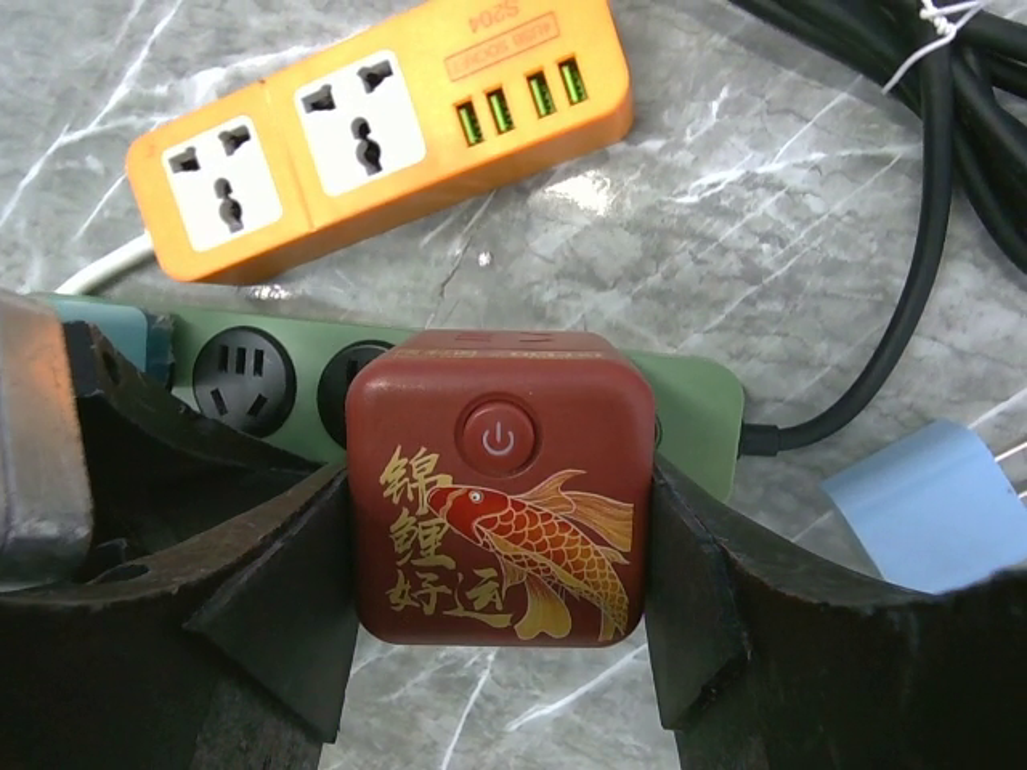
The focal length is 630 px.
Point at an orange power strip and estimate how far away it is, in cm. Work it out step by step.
Position in the image: (458, 97)
Opposite edges: (144, 220), (616, 34)
Apparent size = sqrt((616 - 144)**2 + (220 - 34)**2) = 507 px
True size ~ 15.9 cm
Depth = focal length * true size / apparent size = 630 * 15.9 / 507 = 19.8 cm
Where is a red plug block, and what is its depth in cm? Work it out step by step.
Position in the image: (501, 445)
Opposite edges: (352, 487), (649, 490)
Apparent size = sqrt((649 - 352)**2 + (490 - 487)**2) = 297 px
True size ~ 5.6 cm
Depth = focal length * true size / apparent size = 630 * 5.6 / 297 = 11.9 cm
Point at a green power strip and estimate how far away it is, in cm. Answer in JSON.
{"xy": [700, 400], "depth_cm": 19.0}
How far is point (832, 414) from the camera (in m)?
0.20
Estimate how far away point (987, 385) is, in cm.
19.3
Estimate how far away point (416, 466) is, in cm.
11.7
